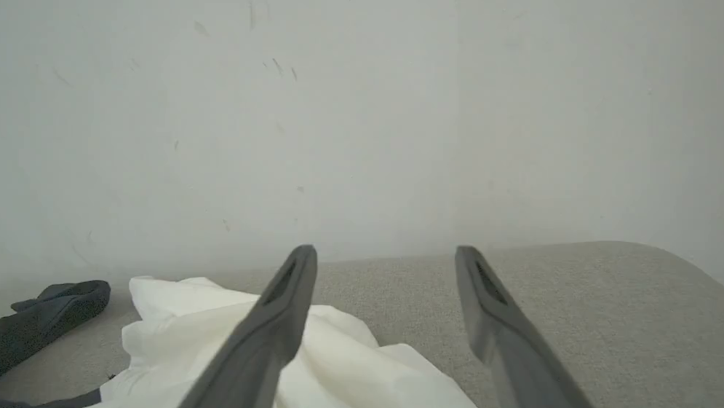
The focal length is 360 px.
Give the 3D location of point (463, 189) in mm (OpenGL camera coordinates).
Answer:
(142, 19, -498)

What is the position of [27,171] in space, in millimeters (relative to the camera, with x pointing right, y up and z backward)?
(-483, 47, -537)

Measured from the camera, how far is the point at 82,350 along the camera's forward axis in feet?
1.035

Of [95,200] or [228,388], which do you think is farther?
[95,200]

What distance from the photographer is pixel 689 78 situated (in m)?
0.404

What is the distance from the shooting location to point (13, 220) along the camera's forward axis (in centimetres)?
58.0

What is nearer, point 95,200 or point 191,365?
point 191,365

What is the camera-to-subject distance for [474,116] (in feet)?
1.473

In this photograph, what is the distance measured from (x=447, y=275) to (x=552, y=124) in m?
0.250

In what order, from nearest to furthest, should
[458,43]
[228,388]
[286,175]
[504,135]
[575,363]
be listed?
[228,388] → [575,363] → [458,43] → [504,135] → [286,175]

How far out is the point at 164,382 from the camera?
246 millimetres

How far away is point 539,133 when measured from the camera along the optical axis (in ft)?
1.484

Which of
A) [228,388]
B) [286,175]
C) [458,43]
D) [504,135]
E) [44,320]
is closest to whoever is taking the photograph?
[228,388]

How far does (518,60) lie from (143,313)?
47.5 cm

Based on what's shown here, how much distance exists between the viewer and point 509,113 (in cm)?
44.4

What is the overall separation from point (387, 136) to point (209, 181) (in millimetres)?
258

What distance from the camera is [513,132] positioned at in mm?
455

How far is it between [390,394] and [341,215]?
33.5 cm

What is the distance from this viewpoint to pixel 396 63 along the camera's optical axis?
42.7cm

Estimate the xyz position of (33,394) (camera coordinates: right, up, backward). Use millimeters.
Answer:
(-248, -144, -273)

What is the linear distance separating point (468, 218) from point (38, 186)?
2.084 feet

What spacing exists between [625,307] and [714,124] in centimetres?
33.4
